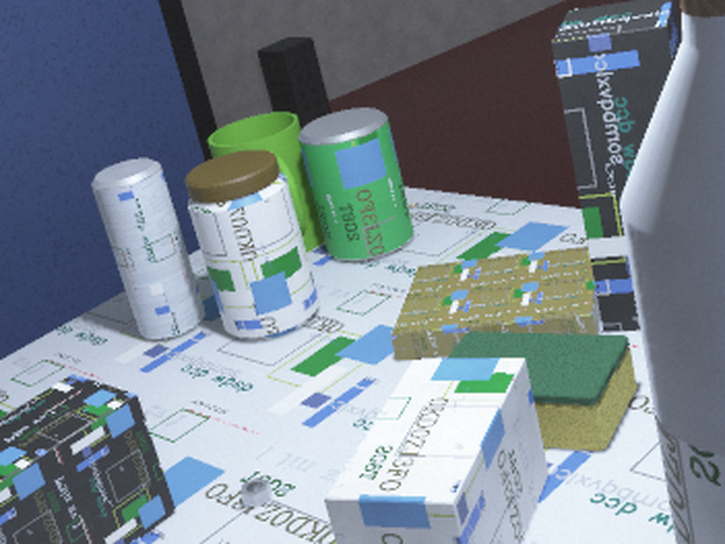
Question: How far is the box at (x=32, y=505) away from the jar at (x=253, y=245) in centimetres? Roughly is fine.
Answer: around 28 centimeters

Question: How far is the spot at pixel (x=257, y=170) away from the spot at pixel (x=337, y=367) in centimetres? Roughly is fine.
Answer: around 15 centimeters

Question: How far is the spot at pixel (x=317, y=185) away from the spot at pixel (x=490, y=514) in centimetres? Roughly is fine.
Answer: around 45 centimeters

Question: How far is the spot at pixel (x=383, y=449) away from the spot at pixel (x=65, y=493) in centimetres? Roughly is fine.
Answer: around 19 centimeters

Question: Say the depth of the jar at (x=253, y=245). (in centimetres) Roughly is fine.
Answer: around 90 centimeters

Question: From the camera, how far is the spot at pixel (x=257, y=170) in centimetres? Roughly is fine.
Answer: around 90 centimeters

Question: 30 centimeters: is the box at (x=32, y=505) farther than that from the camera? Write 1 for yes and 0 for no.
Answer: 1

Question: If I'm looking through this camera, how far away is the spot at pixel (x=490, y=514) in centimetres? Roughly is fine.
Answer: around 61 centimeters

